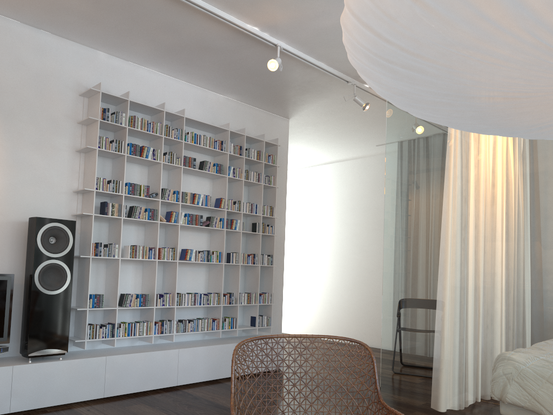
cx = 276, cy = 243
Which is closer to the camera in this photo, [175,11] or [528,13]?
[528,13]

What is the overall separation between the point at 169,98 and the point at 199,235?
4.29ft

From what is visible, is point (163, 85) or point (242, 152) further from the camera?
point (242, 152)

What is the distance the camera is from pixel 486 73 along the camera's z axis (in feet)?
3.47

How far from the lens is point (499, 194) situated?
245 centimetres

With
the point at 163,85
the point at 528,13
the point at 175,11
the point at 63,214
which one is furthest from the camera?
the point at 163,85

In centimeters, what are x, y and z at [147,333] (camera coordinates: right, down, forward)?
(-108, 75, 401)

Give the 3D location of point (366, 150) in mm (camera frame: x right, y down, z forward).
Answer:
(1290, -1324, 6809)

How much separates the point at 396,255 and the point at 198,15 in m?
2.16

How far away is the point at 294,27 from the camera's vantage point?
3.48m

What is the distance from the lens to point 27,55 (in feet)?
11.7

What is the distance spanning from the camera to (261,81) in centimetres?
448

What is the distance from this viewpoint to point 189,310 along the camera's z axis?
179 inches

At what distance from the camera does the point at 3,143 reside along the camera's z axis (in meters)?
3.45

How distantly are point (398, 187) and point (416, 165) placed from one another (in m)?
0.17

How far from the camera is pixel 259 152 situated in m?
4.95

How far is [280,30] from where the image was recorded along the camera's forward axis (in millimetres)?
3527

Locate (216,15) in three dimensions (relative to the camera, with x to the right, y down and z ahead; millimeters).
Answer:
(-418, -1577, 3313)

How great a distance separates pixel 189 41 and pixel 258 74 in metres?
0.78

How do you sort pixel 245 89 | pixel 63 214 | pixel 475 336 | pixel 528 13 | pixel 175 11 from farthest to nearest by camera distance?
1. pixel 245 89
2. pixel 63 214
3. pixel 175 11
4. pixel 475 336
5. pixel 528 13

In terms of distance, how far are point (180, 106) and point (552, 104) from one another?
12.5ft

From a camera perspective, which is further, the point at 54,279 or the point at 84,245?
the point at 84,245

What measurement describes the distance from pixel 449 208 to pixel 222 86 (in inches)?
111
